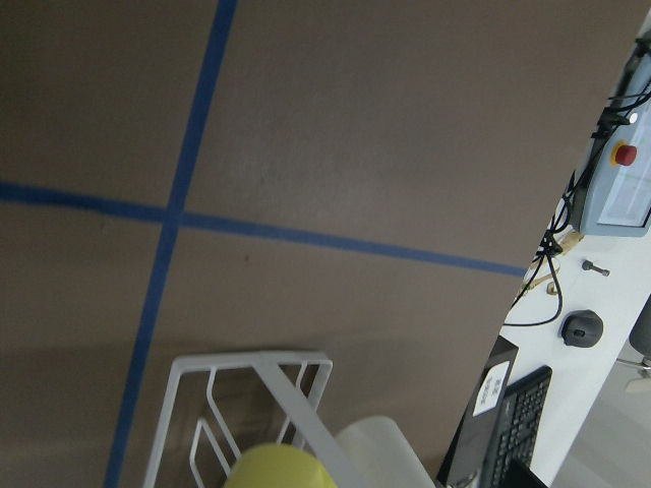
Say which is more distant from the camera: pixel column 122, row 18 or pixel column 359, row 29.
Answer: Pixel column 359, row 29
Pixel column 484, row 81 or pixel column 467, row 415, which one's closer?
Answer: Pixel column 484, row 81
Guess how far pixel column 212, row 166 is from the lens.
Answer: 11.3 in
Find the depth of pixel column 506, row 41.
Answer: 14.7 in
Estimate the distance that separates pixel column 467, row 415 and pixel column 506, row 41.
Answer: 19.5 in
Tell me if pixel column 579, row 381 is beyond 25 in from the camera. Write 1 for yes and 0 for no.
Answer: 1
